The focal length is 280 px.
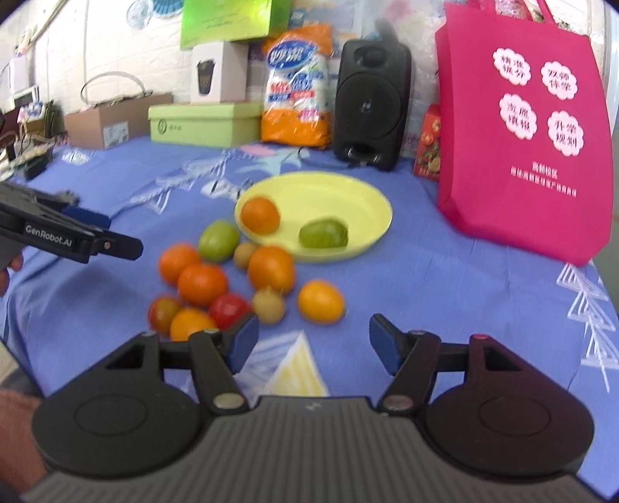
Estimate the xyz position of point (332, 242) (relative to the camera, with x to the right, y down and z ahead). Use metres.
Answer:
(0.019, -0.006, 0.265)

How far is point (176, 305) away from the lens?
187 mm

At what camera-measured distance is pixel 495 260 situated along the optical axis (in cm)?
29.1

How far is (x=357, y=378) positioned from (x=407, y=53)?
45.4 cm

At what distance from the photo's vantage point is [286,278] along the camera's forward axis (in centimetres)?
22.2

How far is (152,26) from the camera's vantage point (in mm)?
596

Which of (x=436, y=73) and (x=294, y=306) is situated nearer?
(x=294, y=306)

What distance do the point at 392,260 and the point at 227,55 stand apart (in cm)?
54.5

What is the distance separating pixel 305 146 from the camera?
0.554 meters

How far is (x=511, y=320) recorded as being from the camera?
8.59 inches

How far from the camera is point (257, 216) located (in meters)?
0.294

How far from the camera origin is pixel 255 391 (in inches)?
6.13

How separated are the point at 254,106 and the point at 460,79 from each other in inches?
15.71

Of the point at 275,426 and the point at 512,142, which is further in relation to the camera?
the point at 512,142

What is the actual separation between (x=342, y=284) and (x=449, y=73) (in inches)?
13.25

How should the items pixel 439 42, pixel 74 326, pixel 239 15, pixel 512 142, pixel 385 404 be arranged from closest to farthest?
pixel 385 404
pixel 74 326
pixel 512 142
pixel 439 42
pixel 239 15

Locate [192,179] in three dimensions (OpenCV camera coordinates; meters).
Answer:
(-0.185, -0.106, 0.411)

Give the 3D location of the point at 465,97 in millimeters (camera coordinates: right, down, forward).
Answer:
(206, -202, 309)

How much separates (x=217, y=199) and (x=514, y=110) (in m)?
0.437

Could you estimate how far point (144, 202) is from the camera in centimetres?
35.1

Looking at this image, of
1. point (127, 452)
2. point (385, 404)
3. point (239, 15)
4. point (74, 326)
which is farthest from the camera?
point (239, 15)

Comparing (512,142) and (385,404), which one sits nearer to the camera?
(385,404)

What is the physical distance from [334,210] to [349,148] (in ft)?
0.617
